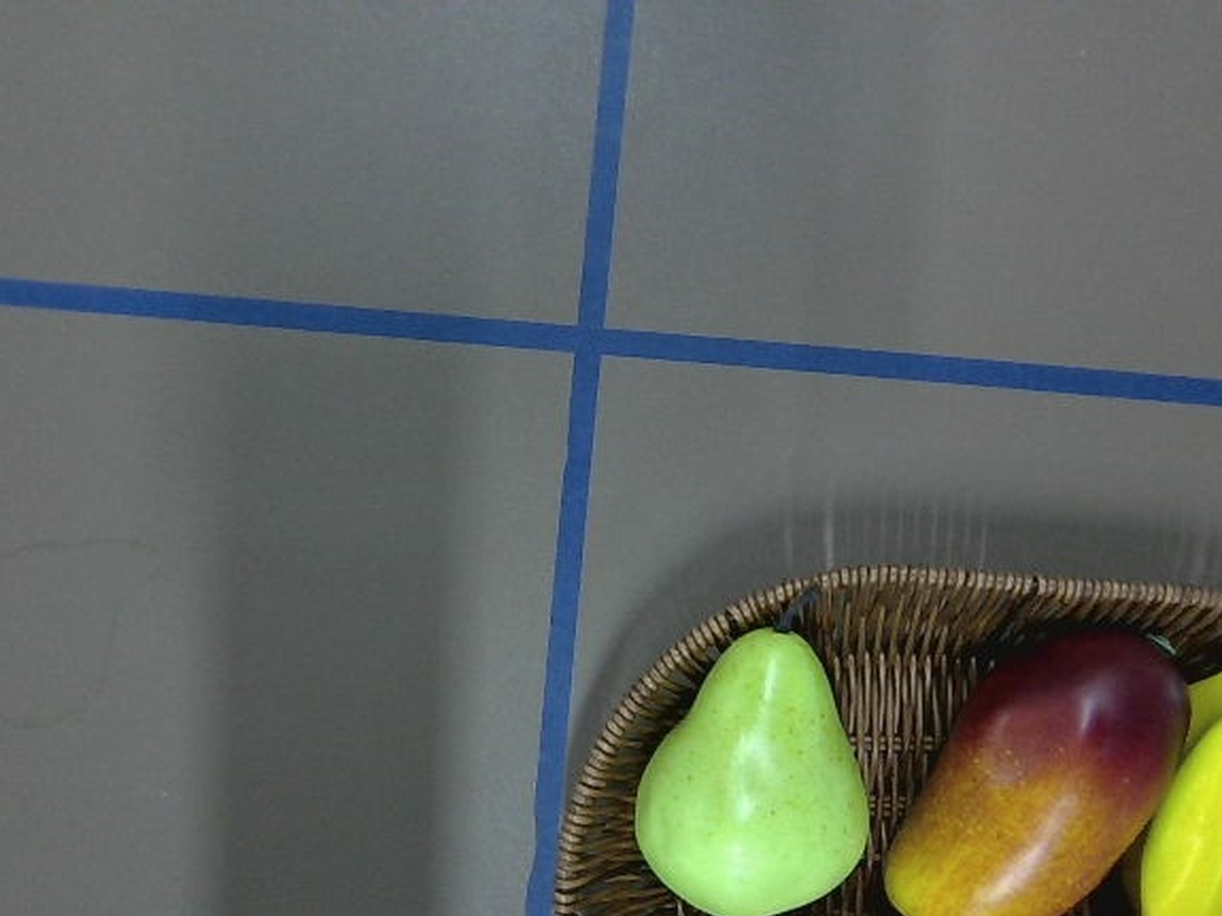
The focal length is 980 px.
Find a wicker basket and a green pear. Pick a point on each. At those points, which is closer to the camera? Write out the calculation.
Wicker basket: pixel (906, 638), depth ≈ 35.6 cm
Green pear: pixel (749, 808), depth ≈ 30.0 cm
Depths: 30.0 < 35.6
Closer: green pear
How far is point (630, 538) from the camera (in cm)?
37.1
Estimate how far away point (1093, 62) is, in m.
0.37
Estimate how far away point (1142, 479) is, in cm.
37.2
